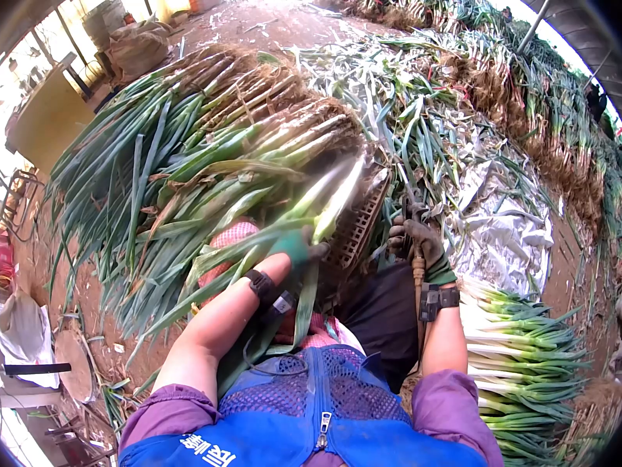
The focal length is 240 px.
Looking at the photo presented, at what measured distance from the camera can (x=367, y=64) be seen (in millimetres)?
1125

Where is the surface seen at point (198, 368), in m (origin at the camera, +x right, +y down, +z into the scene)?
(-0.144, 0.174, 0.247)

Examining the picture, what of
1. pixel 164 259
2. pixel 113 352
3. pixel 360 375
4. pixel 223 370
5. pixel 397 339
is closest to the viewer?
pixel 360 375

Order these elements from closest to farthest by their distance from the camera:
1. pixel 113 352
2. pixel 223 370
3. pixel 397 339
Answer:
pixel 223 370, pixel 397 339, pixel 113 352

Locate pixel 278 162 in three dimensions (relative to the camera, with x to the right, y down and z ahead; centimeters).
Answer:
(-8.1, -17.5, 57.2)

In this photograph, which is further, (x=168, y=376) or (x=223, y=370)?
(x=223, y=370)

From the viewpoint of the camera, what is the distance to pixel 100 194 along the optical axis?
0.503m

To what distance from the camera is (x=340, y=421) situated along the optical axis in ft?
0.631

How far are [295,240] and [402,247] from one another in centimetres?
21.8

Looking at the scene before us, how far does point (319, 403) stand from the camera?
0.690 ft

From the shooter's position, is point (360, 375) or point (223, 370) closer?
point (360, 375)

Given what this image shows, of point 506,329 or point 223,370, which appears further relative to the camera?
point 506,329

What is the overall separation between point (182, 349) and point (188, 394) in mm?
96

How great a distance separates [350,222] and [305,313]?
344 mm

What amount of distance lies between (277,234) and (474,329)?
74.5cm

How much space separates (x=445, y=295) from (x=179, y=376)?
1.454ft

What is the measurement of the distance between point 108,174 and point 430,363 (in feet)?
3.034

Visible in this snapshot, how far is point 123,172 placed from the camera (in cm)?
51.1

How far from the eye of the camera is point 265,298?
0.387 m

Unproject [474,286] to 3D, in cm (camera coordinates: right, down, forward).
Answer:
(72.1, 22.8, 85.2)

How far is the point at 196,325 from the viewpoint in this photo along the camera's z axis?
30.9 centimetres

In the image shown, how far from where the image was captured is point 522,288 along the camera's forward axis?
0.879 m

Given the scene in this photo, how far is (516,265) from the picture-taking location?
0.916 meters
